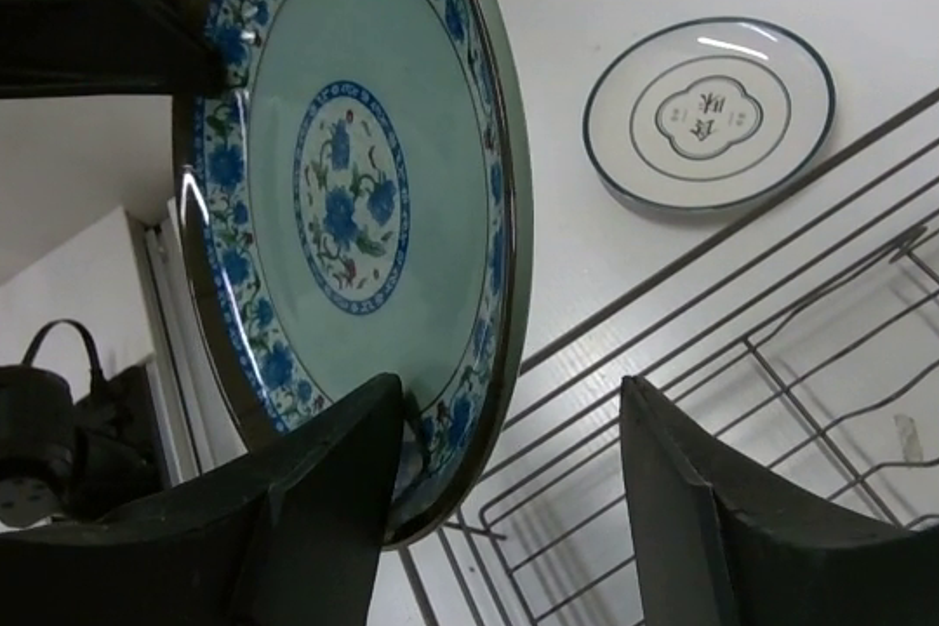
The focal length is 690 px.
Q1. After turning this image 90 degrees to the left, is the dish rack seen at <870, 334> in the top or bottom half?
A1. Top

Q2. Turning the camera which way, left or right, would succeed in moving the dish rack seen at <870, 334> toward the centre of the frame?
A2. Right

